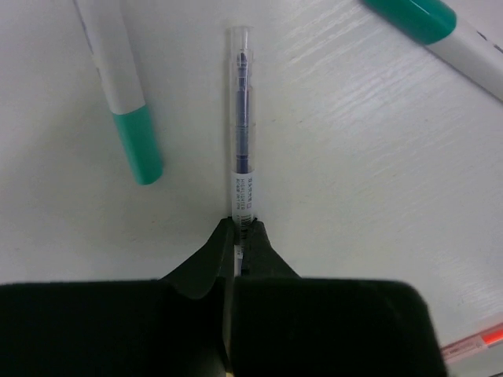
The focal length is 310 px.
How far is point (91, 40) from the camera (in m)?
0.10
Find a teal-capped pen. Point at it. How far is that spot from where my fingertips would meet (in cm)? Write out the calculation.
Where the fingertips would meet: pixel (240, 227), depth ≈ 14.9 cm
Teal-capped pen: pixel (130, 118), depth ≈ 11.1 cm
Forward = object depth - fingertip depth = 11.1 - 14.9 = -3.8 cm
Right of the fingertips ≈ -3.8 cm
Down from the fingertips ≈ -4.4 cm
Straight-line distance = √(forward² + right² + down²) = √((-3.8)² + (-3.8)² + (-4.4)²) = 6.9 cm
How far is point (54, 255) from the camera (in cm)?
15.2
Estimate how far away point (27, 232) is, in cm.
14.3
